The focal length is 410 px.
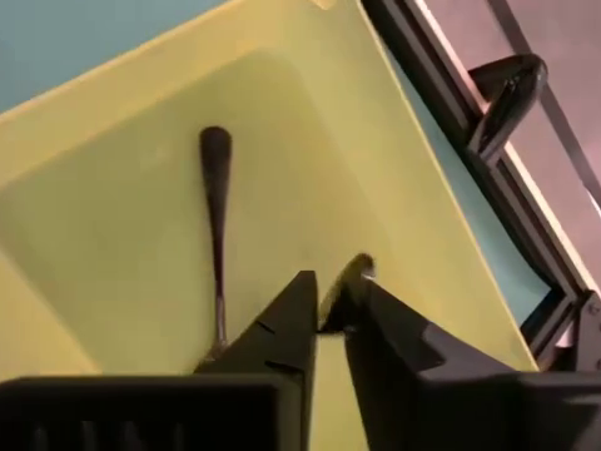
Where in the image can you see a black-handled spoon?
(356, 268)

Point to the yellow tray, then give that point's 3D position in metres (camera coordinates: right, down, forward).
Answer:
[88,251], at (-0.101, 0.012, 0.192)

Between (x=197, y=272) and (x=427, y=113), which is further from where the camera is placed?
(x=427, y=113)

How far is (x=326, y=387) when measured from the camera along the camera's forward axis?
0.239 m

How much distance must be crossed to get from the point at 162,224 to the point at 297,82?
105mm

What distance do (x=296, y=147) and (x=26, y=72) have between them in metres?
0.131

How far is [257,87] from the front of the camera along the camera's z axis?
0.217 meters

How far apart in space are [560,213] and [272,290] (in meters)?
1.654

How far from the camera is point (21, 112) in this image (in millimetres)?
125

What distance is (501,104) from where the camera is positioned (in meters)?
0.248

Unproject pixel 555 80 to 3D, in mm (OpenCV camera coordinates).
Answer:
(949, -538, 1502)

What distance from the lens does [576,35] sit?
5.035 feet

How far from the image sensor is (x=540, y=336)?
0.928ft

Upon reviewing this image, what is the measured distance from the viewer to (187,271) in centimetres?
20.9

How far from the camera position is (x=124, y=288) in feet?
0.652

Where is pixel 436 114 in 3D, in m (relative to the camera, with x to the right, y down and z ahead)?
(0.085, -0.069, 0.254)

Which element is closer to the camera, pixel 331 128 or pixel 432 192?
pixel 432 192

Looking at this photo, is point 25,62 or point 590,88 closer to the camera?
point 25,62

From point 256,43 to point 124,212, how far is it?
107 mm
